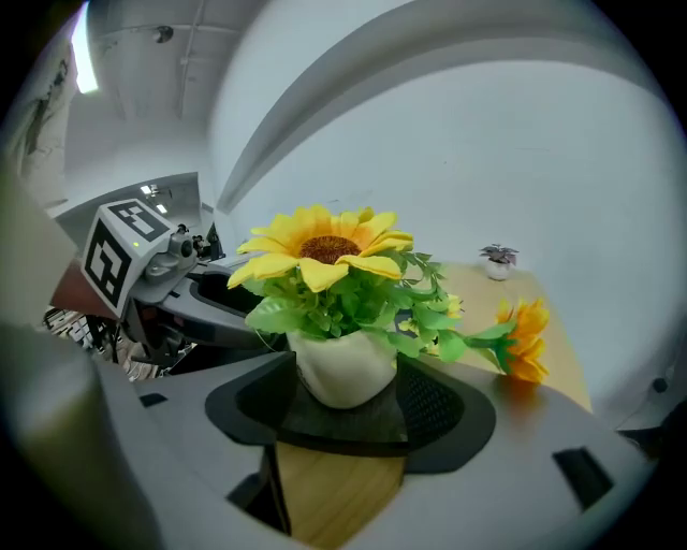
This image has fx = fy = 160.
Prompt: I want to know how far the spot at pixel (301, 327) is from the camera. Answer in cm. Answer in a sentence.
Response: The distance from the camera to the spot at pixel (301, 327) is 10.1 cm.

Prompt: How much distance separates the camera from the spot at pixel (268, 165) (cm)? Answer in a sentence.
Response: Seen from the camera, the spot at pixel (268, 165) lies at a depth of 93.6 cm.

Prompt: If you stretched a string from the spot at pixel (301, 327) straight to the spot at pixel (268, 165), how long would it be (cm)? Answer in a sentence.
Response: distance from the spot at pixel (301, 327) to the spot at pixel (268, 165) is roughly 122.9 cm

Prompt: How far does the spot at pixel (408, 133) sit from the spot at pixel (324, 305) (cm)? Answer in a sentence.
Response: The real-world distance between the spot at pixel (324, 305) and the spot at pixel (408, 133) is approximately 56.5 cm.

Prompt: Depth reading at the spot at pixel (260, 161) (cm)? Answer in a sentence.
Response: The spot at pixel (260, 161) lies at roughly 99.6 cm from the camera.

